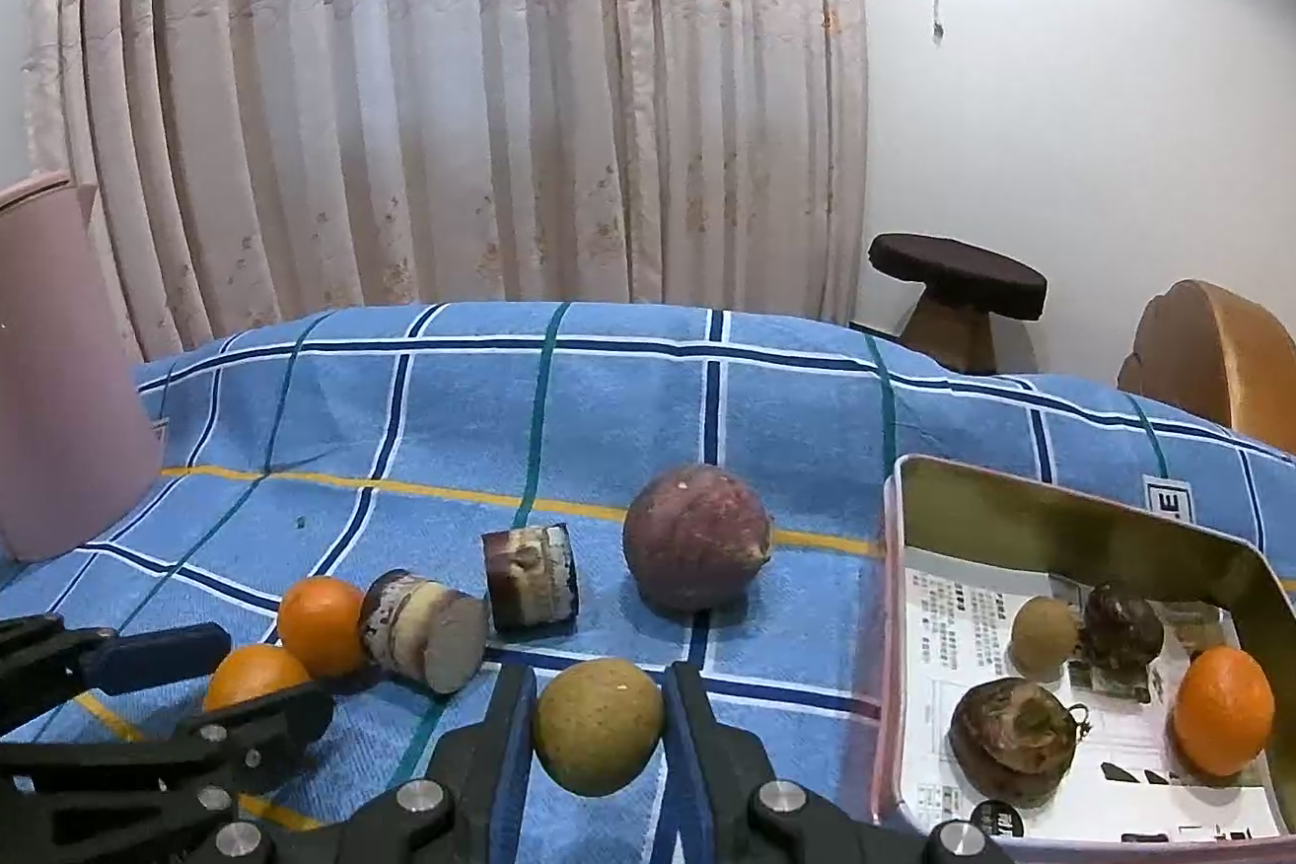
A gripper closing on the purple round fruit near [697, 532] needs an opening of about 5.0 centimeters.
For the small tan round fruit near [599, 714], the width is 2.7 centimeters.
When the small tan round fruit near [599, 714] and the purple round fruit near [697, 532] are compared by camera distance, the farther is the purple round fruit.
